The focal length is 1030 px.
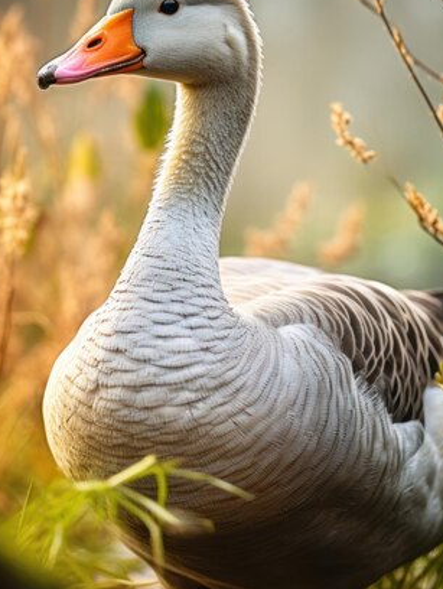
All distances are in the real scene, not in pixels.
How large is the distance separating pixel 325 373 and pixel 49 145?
1946mm

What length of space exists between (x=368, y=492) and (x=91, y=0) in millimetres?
2171

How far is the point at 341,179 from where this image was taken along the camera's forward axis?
9104mm

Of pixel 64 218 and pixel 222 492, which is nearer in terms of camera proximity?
pixel 222 492

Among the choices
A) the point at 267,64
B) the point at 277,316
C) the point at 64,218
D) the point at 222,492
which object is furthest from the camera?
the point at 267,64

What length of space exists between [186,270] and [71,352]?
0.92ft

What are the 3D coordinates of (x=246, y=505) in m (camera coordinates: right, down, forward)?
(0.05, 0.40, 1.92)

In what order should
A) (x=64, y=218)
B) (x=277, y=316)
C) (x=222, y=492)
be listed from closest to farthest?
1. (x=222, y=492)
2. (x=277, y=316)
3. (x=64, y=218)

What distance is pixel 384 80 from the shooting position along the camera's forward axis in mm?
8455

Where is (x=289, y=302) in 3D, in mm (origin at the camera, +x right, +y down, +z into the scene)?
(151, 18, 2290)

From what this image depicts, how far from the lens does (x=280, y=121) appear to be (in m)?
8.42

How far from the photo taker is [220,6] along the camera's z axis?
2303 mm

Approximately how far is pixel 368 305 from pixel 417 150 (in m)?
6.43

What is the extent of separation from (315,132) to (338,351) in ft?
21.0

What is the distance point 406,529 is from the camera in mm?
2334

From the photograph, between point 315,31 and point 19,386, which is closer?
point 19,386

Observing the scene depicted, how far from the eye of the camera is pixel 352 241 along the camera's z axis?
371 centimetres

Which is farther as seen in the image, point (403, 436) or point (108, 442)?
point (403, 436)

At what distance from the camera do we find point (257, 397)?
189 cm

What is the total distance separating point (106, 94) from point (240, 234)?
3968mm

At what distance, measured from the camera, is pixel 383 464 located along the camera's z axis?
2165 millimetres

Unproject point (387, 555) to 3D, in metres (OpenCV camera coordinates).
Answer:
(0.38, 0.59, 2.33)

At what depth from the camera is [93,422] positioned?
1902 mm
